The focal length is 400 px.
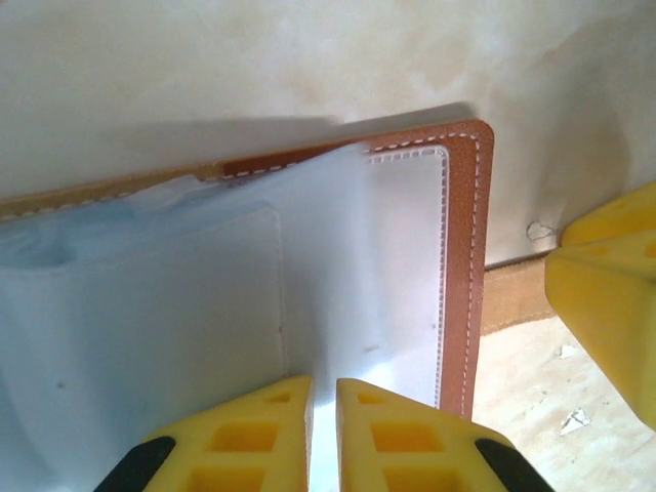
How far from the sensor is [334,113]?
0.260ft

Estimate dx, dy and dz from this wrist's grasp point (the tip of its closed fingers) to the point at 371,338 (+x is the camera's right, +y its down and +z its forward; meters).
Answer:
(0.011, -0.013, 0.003)

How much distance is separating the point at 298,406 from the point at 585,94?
99mm

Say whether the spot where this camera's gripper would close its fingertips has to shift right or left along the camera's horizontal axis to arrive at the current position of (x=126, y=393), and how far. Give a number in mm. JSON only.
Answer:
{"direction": "left", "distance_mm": 37}

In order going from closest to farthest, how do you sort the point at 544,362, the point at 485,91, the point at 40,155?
the point at 40,155 → the point at 485,91 → the point at 544,362

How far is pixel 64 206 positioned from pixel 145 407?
0.040 meters

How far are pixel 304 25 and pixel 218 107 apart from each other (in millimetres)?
21

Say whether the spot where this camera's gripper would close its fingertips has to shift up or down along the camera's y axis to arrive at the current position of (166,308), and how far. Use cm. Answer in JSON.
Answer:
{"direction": "up", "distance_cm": 2.4}

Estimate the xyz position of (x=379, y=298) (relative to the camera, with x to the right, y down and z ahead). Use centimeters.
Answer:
(1.3, 1.1, 9.3)

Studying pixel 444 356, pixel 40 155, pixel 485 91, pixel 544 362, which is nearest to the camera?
pixel 40 155

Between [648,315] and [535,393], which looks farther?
[535,393]

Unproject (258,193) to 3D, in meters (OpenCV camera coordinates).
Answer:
(-0.011, -0.010, 0.074)

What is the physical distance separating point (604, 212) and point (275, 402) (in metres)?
0.100

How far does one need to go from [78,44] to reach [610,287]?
0.343ft

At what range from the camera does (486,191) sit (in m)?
0.095

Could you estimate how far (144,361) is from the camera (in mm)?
75

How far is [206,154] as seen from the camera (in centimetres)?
7.4

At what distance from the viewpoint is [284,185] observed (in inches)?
2.97

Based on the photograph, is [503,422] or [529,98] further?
[503,422]

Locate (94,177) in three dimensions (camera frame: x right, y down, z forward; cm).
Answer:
(-3.9, -1.2, 6.9)

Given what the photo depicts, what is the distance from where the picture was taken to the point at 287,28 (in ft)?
0.231

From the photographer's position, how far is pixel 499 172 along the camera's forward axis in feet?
0.323

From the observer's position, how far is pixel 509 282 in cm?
11.4

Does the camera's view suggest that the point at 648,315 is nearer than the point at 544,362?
Yes

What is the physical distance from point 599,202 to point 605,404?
3.80 inches

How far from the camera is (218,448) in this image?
0.068 meters

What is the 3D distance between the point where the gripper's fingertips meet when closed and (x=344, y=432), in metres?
0.028
